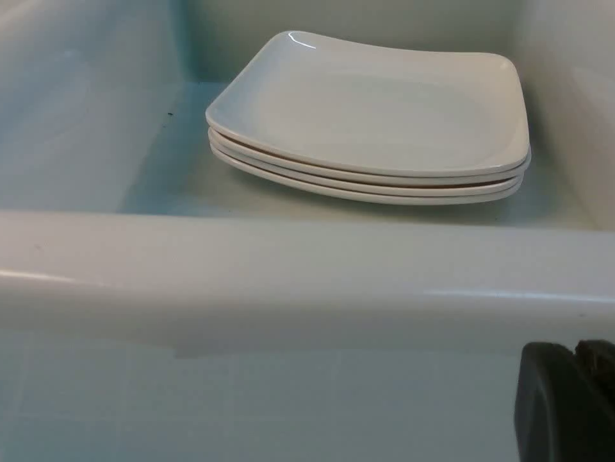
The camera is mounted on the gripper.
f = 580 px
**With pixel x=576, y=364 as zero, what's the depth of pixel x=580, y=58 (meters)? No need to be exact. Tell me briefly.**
By about 0.34 metres.

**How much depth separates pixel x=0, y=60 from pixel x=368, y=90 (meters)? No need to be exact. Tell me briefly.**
Approximately 0.20 metres.

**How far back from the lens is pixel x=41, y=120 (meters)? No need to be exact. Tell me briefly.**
Close to 0.32 metres.

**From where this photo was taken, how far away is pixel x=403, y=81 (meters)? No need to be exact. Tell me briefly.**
Somewhere near 0.51 metres.

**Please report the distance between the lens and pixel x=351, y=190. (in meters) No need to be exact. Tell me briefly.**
The camera is 0.39 metres from pixel x=351, y=190.

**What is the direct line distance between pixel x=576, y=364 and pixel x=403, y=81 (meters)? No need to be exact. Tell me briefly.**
Roughly 0.44 metres in a straight line.

